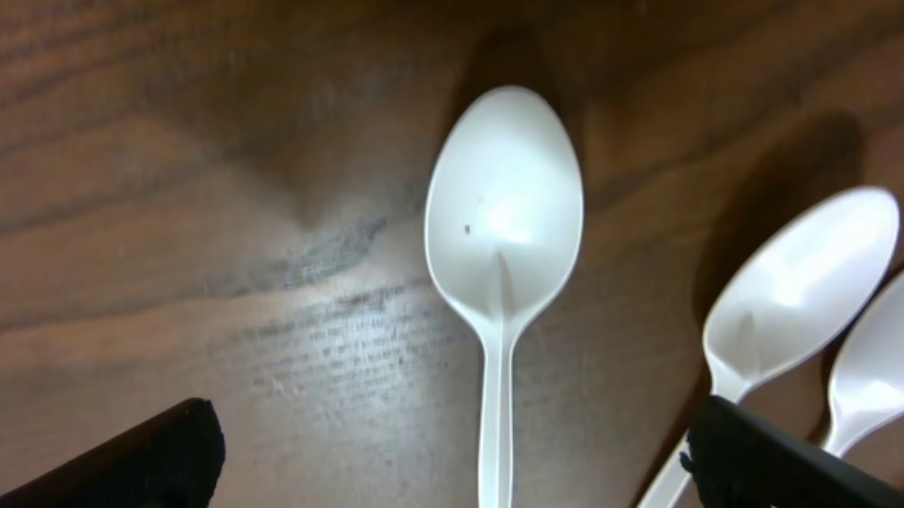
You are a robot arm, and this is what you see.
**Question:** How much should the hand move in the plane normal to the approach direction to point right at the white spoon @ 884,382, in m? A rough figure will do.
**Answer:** Right: 0.14 m, then down: 0.03 m

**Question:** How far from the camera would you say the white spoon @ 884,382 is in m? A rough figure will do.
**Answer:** About 0.15 m

